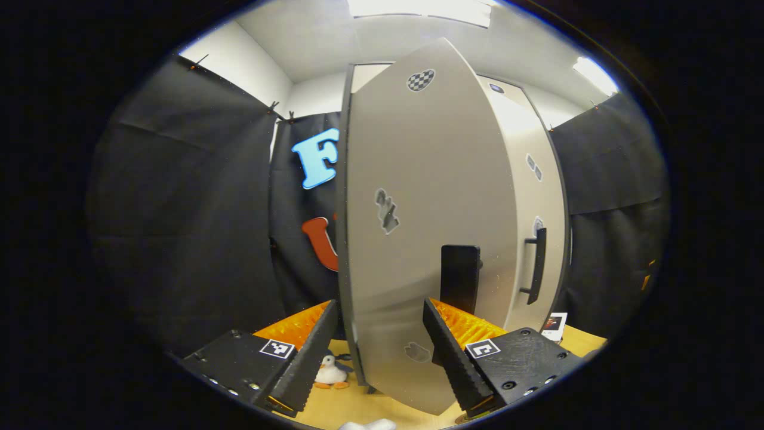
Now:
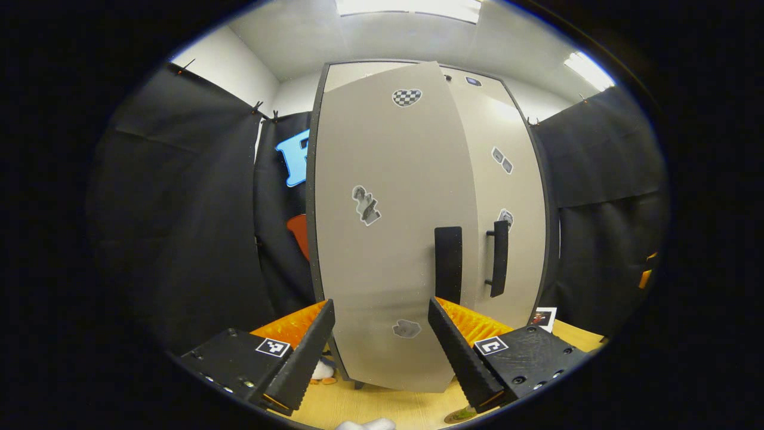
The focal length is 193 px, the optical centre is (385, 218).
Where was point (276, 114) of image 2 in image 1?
[291, 115]
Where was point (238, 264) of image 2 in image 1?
[250, 266]
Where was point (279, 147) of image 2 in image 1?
[295, 148]
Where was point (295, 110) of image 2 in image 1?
[312, 112]
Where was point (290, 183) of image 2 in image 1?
[306, 185]
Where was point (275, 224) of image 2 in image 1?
[290, 226]
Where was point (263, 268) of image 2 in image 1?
[276, 270]
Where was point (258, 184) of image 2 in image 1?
[273, 185]
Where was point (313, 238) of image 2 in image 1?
[343, 243]
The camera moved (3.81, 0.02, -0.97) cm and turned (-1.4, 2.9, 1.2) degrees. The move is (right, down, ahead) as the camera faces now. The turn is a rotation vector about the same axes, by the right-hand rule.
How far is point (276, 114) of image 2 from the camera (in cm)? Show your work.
Same point in image 1: (291, 115)
Lens distortion: too large to triangulate
Estimated depth ≈ 78.0 cm
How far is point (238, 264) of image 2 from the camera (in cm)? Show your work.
Same point in image 1: (250, 266)
Lens distortion: too large to triangulate
Estimated depth ≈ 59.6 cm
